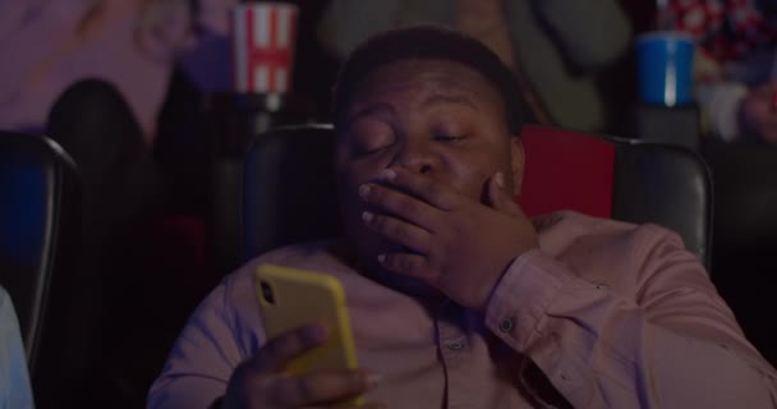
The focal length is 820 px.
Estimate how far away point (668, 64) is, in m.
2.01
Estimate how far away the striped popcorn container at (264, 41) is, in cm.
207.8
